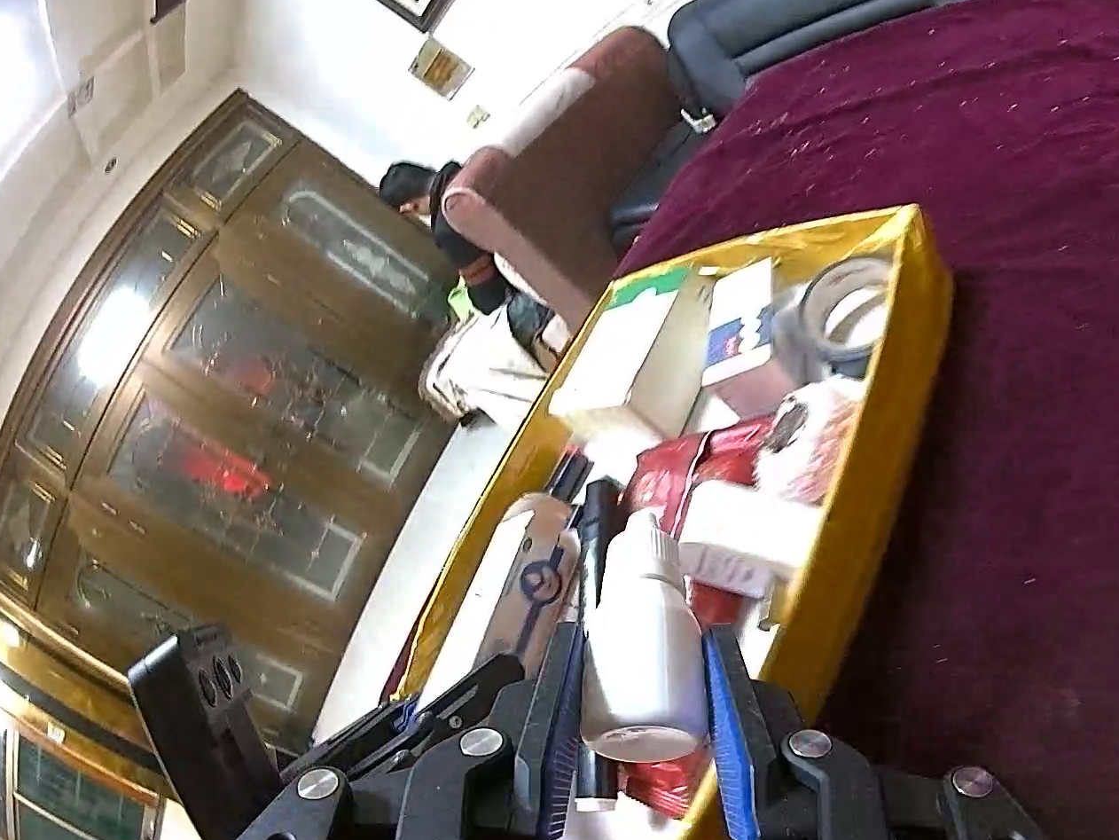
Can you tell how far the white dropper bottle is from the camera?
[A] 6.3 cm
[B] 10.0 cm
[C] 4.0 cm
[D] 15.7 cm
[B]
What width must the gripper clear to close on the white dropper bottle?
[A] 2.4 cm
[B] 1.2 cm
[A]
